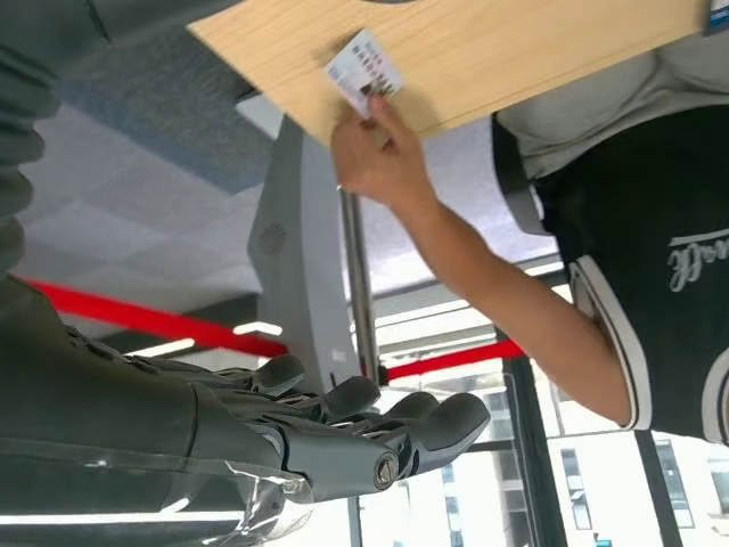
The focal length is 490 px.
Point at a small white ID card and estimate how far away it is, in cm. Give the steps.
Position in the image: (365, 68)
Opposite edges: (341, 93), (384, 56)
Size in pixels = √((384 − 341)² + (93 − 56)²) = 57 px
Physical size ≈ 5.5 cm
Distance from the camera = focal length × physical size / size in pixels = 490 × 5.5 / 57 = 47.3 cm
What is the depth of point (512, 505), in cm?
331.0
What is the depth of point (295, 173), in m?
1.44
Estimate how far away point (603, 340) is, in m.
0.61
